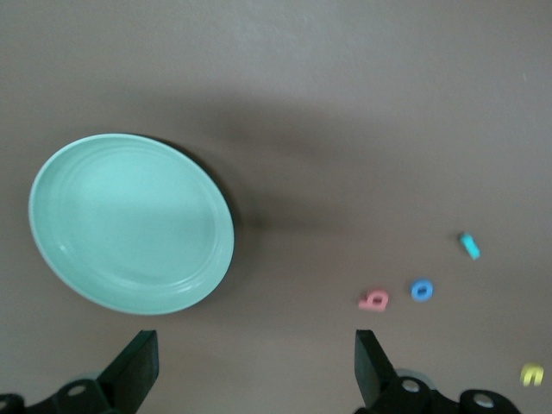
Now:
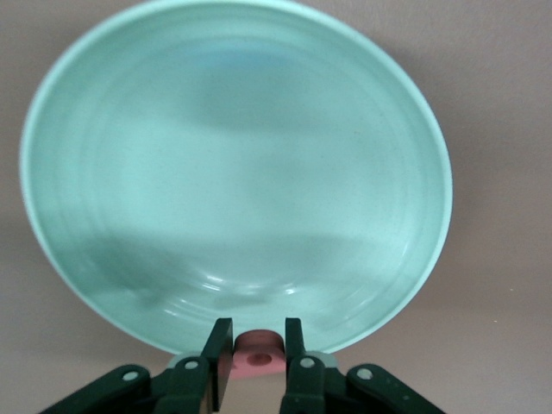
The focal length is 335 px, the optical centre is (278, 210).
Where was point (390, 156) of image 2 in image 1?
[210, 202]
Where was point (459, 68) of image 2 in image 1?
[238, 165]
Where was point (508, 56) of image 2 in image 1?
[259, 161]
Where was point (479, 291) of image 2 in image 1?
[278, 281]
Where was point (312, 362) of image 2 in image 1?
on the gripper
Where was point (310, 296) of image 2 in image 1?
[180, 276]
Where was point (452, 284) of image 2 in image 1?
[261, 275]
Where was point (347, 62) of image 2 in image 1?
[182, 161]
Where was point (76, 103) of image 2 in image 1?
[61, 170]
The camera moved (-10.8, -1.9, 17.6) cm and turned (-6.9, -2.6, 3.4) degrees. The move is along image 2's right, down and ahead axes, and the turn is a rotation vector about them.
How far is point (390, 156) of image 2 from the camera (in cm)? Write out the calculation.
Same point in image 1: (210, 202)
Lens distortion: small
Without the rotation = (210, 202) rotated by (6.9, 2.6, -3.4) degrees = (224, 165)
Parallax in x = 224 - 390 = -166 px
Pixels from centre = 224 - 278 = -54 px
Depth = (focal length · move right - pixels from centre · move ahead) / parallax = (335 · (-10.8) - (-54) · 17.6) / (-166) = (-3618 - (-950.4)) / (-166) = -2667.6 / (-166) = 16.1 cm
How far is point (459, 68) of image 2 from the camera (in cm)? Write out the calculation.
Same point in image 1: (238, 165)
Lens distortion: small
Without the rotation = (238, 165) rotated by (6.9, 2.6, -3.4) degrees = (249, 125)
Parallax in x = 249 - 459 = -210 px
Pixels from centre = 249 - 278 = -29 px
Depth = (focal length · move right - pixels from centre · move ahead) / parallax = (335 · (-10.8) - (-29) · 17.6) / (-210) = (-3618 - (-510.4)) / (-210) = -3107.6 / (-210) = 14.8 cm
